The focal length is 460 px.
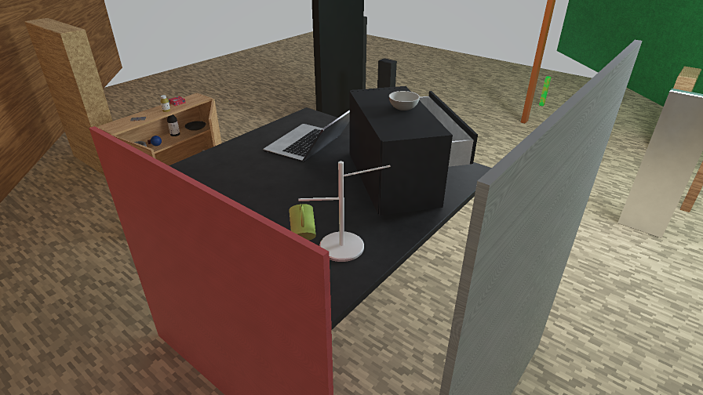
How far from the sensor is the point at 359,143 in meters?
1.76

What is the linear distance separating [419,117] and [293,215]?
0.58 meters

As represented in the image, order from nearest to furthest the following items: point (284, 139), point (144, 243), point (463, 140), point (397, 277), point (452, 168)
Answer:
point (463, 140), point (144, 243), point (452, 168), point (284, 139), point (397, 277)

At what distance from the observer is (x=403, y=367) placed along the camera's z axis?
2.04 meters

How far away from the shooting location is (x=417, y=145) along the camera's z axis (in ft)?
4.84

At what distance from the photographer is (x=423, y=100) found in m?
1.89

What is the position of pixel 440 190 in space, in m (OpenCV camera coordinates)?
(0.311, -0.023, 1.594)

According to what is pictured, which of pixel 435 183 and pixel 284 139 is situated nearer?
pixel 435 183

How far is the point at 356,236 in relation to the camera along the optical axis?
1472 millimetres

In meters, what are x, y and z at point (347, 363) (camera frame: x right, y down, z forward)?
(-0.019, 0.746, 2.056)

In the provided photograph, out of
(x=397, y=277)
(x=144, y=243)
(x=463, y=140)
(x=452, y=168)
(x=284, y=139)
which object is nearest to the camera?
(x=463, y=140)

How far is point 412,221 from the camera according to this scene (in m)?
1.56

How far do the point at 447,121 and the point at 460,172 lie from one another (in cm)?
23.9

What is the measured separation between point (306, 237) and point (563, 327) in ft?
5.06

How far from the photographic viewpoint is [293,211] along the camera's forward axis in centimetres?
137.0

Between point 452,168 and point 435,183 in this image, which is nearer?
point 435,183

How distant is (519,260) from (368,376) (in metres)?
1.18

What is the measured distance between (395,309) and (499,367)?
3.160 feet

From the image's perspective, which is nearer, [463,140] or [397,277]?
[463,140]

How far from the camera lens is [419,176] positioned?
5.061 feet

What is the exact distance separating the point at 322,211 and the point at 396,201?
264 millimetres

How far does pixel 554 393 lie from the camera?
6.347ft

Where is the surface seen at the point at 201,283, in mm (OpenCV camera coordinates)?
(-511, 292, 1555)
